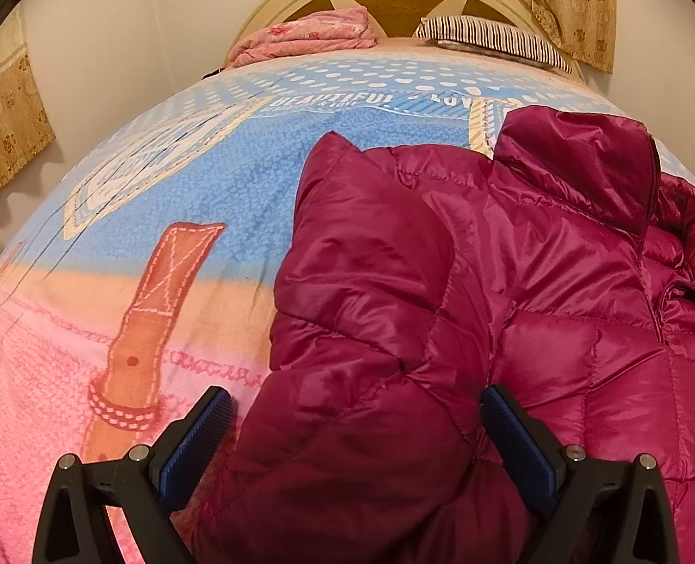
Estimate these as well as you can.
closer to camera: the spot at <562, 183> or the spot at <492, 117>?
Answer: the spot at <562, 183>
Need to know the nearer one: the spot at <531, 223> or the spot at <152, 439>.
Answer: the spot at <152, 439>
Which of the two, the spot at <581, 271> or the spot at <435, 348>, is further from the camera?
Answer: the spot at <581, 271>
Need depth of the spot at <458, 337> from the camera. Give it in cm.
Answer: 9 centimetres
How far off is the spot at <492, 117> from the spot at <458, 337> (cm)?
Answer: 33 centimetres
Give me the direct distance from the spot at <562, 183> to the spot at <435, 348>. Give it in cm.
Answer: 14 centimetres
